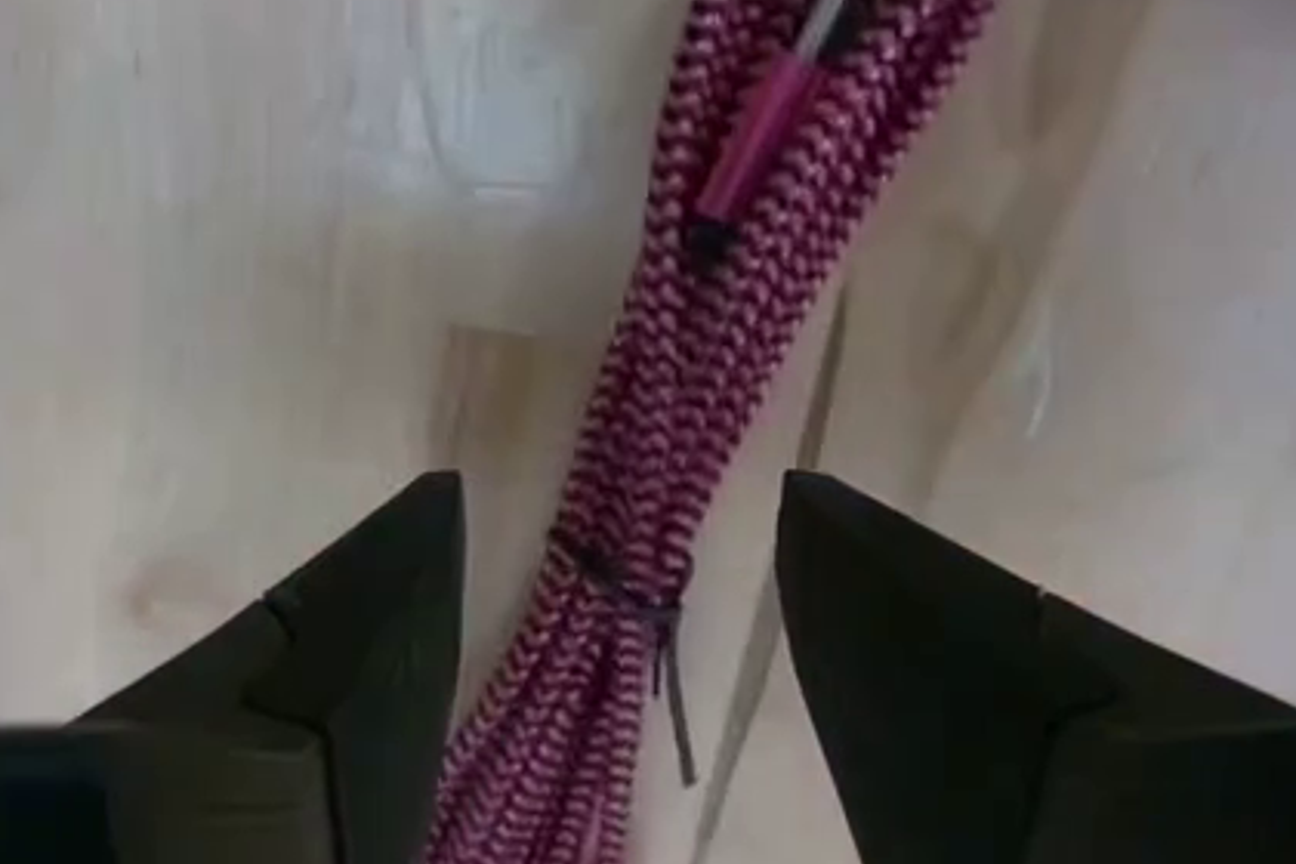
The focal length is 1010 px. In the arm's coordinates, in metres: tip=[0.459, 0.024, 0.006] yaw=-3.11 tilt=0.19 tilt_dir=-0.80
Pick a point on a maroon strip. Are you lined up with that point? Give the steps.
Maroon strip: at (689, 390)
Where the gripper would land: (644, 524)
Gap right in the image ≈ 0.003 m
Gap up in the image ≈ 0.015 m
Image right, in the arm's axes = (cos(yaw), sin(yaw)) = (cos(-3.11), sin(-3.11)) = (-1.000, -0.032)
Image up, in the arm's axes = (-sin(yaw), cos(yaw)) = (0.032, -1.000)
Move = gap right * image right + gap up * image up = 0.003 * (-1.000, -0.032) + 0.015 * (0.032, -1.000) = (-0.003, -0.015) m
Goal = tip + move = (0.459, 0.024) + (-0.003, -0.015) = (0.456, 0.009) m
Length of the move = sqrt((-0.003)^2 + (-0.015)^2) = 0.015 m
Lined up (within 0.02 m)? 0.015 < 0.02, so yes
